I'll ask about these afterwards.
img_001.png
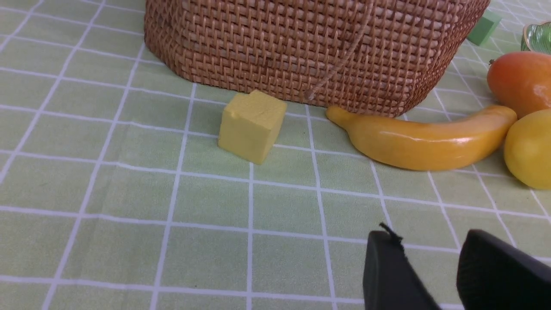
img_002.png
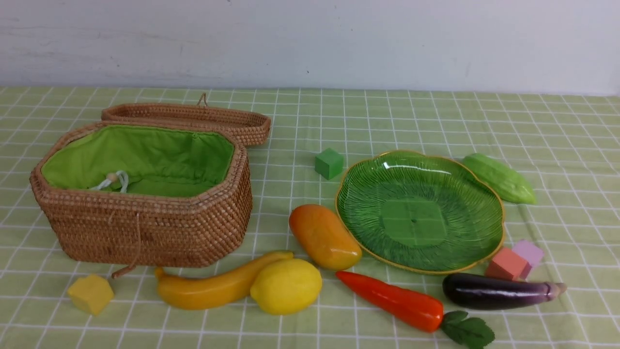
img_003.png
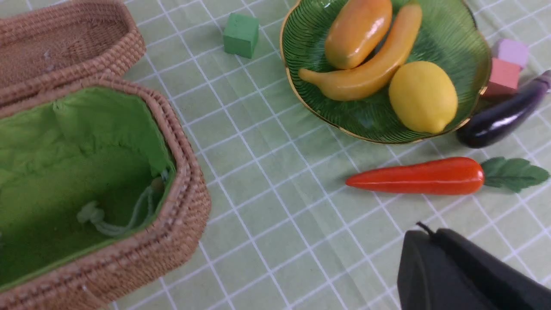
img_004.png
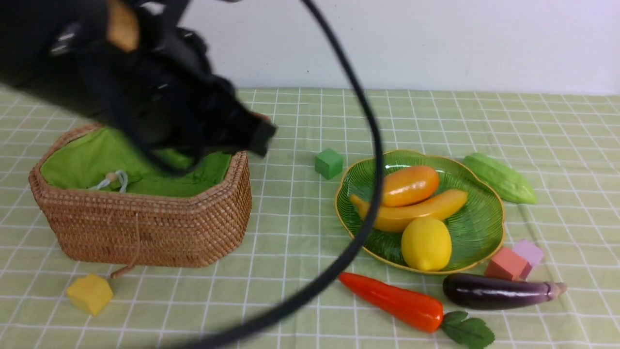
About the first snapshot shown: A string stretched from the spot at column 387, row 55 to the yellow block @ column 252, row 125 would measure 4.5 inches.
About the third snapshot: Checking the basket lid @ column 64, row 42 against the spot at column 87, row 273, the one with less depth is the spot at column 87, row 273.
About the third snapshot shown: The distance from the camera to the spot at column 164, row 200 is 11.0 inches.
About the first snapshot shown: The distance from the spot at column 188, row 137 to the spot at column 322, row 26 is 4.7 inches.
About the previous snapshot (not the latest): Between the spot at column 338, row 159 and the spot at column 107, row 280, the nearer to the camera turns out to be the spot at column 107, row 280.
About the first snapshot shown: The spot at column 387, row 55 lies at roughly 11.1 inches from the camera.
